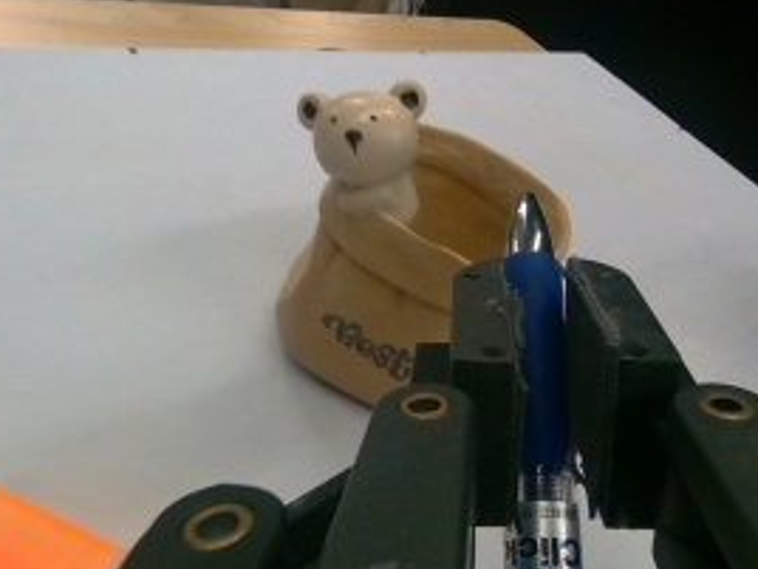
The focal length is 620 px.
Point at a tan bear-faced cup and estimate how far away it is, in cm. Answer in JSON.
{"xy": [383, 196], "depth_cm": 16.8}
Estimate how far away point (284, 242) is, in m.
0.263
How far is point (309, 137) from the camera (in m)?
0.327
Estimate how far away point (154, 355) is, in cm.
20.3
